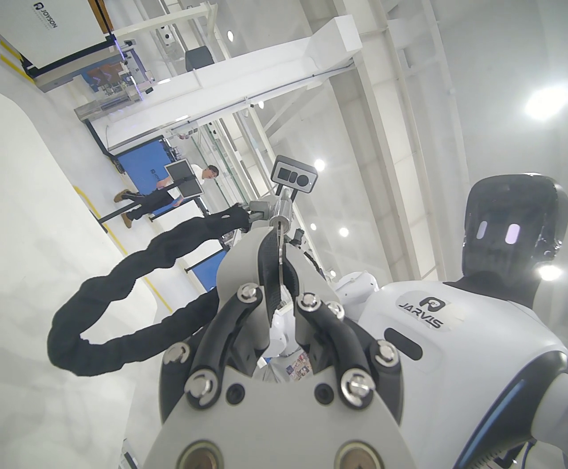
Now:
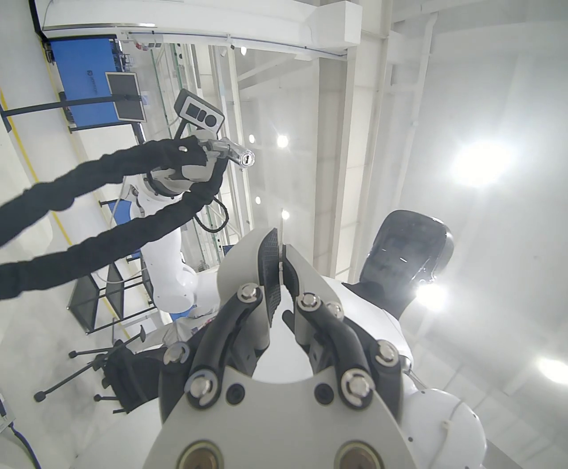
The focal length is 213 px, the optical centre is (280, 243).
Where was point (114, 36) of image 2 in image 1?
[162, 136]
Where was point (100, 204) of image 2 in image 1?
[186, 271]
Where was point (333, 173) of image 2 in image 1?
[381, 174]
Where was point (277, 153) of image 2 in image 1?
[318, 177]
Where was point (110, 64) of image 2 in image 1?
[165, 159]
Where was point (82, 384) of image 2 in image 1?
hidden
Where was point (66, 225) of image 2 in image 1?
[163, 295]
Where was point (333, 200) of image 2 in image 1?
[391, 201]
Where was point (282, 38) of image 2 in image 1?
[290, 78]
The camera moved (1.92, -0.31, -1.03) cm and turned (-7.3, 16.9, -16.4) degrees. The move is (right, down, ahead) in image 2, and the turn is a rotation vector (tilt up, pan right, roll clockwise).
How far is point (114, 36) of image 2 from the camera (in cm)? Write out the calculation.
Same point in image 1: (162, 136)
Lens distortion: too large to triangulate
Estimated depth: about 285.4 cm
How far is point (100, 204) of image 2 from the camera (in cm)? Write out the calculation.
Same point in image 1: (186, 271)
Lens distortion: too large to triangulate
Estimated depth: about 361.7 cm
